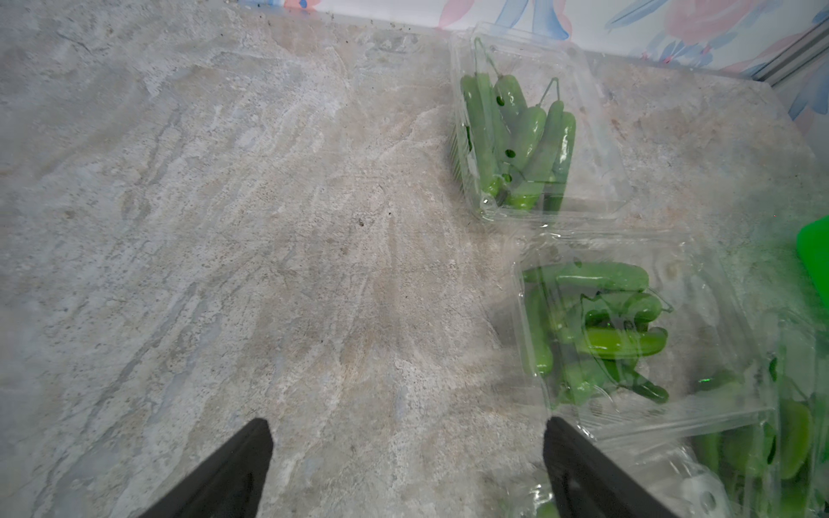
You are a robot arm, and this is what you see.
[request] Tell me if the curved green pepper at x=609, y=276 is on the right or left side of the gripper as shown in the photo.
[reply] Right.
[request] Measured from the camera's view, what's the offset of the container at x=516, y=171 from the curved green pepper at x=609, y=276 in left/right, up/down and forward/back? Measure in inches.
[reply] Left: 2.5 inches, up: 3.2 inches and forward: 0.7 inches.
